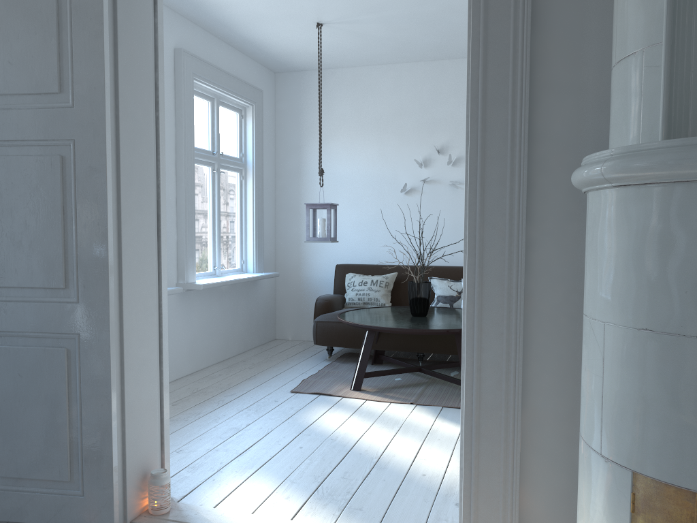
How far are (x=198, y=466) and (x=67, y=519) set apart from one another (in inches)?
28.9

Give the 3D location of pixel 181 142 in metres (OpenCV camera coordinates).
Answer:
(-1.27, -0.99, 4.60)

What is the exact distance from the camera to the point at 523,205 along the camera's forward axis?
1810 mm

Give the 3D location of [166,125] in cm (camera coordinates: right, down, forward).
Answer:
(-136, -109, 449)

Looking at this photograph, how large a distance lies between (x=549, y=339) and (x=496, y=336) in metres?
0.17

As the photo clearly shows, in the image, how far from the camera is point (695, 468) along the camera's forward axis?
4.02 ft

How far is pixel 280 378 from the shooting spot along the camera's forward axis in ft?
15.5

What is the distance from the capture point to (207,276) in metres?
5.18

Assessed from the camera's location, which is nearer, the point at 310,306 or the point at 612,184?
the point at 612,184

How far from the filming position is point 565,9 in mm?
1795

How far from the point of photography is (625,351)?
1346 mm

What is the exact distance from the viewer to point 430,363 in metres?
5.30

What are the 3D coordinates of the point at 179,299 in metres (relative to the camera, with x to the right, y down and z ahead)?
(-1.32, 0.21, 4.72)

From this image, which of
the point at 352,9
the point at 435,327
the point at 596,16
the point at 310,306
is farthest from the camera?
the point at 310,306

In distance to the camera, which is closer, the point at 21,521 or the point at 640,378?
the point at 640,378

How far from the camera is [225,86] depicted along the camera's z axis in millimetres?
5193

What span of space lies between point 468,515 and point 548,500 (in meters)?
0.25

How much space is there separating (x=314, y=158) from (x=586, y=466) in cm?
511

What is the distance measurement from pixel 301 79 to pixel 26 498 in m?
4.91

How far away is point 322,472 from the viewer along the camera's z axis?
9.51ft

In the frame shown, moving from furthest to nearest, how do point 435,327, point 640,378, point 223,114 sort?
point 223,114 > point 435,327 > point 640,378

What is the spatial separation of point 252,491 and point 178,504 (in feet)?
1.06

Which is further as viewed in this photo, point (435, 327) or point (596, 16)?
point (435, 327)
